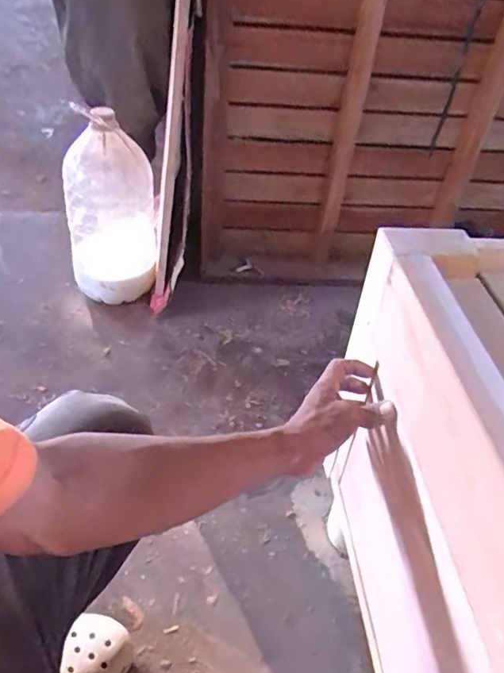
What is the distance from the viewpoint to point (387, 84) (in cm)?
119.1

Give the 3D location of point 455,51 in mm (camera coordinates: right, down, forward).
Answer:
(436, -612, 1158)

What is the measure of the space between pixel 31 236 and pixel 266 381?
0.798 meters

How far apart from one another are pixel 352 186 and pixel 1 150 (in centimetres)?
122.9

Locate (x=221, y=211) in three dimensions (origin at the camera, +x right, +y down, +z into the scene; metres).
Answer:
(-0.075, -0.311, 1.347)

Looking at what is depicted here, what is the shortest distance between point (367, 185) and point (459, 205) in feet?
0.821

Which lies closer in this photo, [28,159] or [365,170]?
[365,170]

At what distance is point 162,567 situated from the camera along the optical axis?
2.741ft

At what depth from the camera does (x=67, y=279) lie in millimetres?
1306

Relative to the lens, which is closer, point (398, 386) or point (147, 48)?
point (398, 386)

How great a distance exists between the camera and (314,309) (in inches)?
51.81

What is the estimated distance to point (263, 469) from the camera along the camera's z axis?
0.494 metres

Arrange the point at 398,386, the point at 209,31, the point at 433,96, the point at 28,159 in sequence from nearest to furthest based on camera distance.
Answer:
the point at 398,386
the point at 209,31
the point at 433,96
the point at 28,159

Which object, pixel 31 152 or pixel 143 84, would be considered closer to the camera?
pixel 143 84

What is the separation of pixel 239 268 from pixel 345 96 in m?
0.472

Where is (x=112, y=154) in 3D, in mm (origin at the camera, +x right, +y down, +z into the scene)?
(-279, -364, 1082)

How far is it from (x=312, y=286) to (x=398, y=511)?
0.872 m

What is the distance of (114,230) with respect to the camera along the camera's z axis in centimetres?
127.9

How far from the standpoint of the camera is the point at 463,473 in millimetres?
434

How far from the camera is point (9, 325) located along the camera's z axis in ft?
3.933

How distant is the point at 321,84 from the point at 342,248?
428 millimetres

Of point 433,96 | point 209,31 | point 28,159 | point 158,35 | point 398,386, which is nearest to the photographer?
point 398,386

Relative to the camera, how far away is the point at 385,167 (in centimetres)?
129.9
